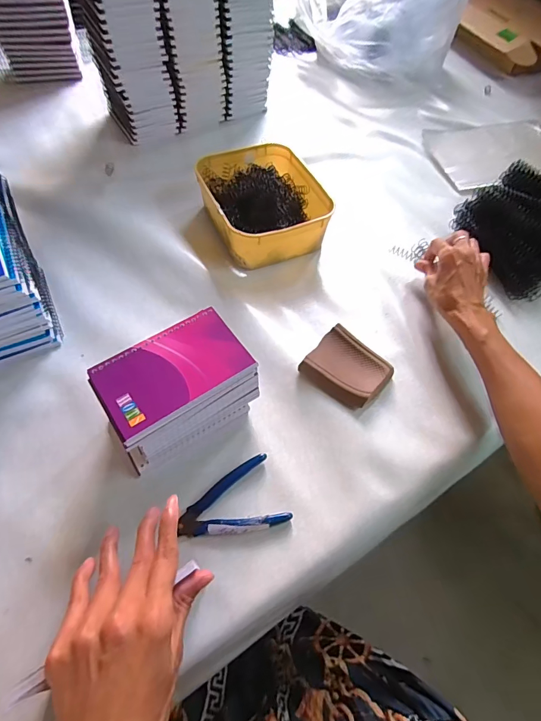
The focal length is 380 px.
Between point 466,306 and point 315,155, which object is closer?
point 466,306

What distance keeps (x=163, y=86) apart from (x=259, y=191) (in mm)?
316

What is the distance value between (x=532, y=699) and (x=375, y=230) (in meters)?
1.263

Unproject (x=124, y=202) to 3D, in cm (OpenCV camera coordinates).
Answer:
(-23.6, -25.6, 61.8)

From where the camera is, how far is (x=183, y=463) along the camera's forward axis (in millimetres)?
390

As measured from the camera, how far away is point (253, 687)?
0.433 meters

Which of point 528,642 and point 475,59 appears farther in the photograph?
point 528,642

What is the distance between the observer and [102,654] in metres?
0.230

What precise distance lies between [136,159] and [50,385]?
0.461 metres

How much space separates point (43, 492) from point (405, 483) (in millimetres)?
364

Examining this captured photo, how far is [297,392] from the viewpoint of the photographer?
44.4 centimetres

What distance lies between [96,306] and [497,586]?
1325 mm

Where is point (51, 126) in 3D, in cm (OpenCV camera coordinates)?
(-41.6, -44.5, 72.4)

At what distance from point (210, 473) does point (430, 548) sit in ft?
3.715

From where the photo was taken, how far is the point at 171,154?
701 mm

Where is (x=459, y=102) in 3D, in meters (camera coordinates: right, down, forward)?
(0.434, -0.591, 0.877)

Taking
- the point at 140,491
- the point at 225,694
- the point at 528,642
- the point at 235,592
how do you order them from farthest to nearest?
1. the point at 528,642
2. the point at 225,694
3. the point at 140,491
4. the point at 235,592

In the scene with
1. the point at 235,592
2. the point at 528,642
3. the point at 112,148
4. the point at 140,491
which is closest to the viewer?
the point at 235,592

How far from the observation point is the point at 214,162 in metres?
0.591

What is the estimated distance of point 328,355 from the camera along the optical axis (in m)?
0.450

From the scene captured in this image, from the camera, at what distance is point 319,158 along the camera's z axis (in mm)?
713

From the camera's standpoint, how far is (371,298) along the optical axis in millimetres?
535

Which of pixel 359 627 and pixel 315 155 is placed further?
pixel 359 627
